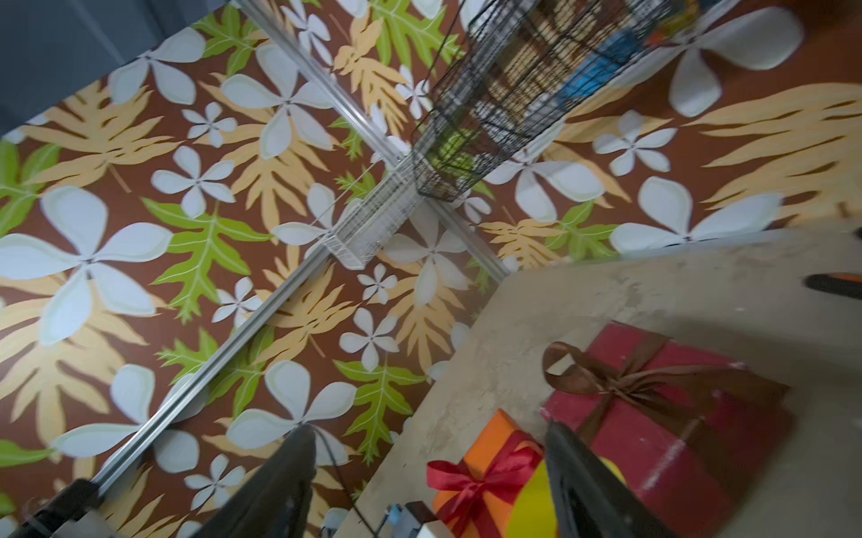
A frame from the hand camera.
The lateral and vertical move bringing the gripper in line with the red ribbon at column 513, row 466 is 8.1 centimeters right and 20.7 centimeters down.
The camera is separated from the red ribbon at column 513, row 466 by 29.6 centimeters.
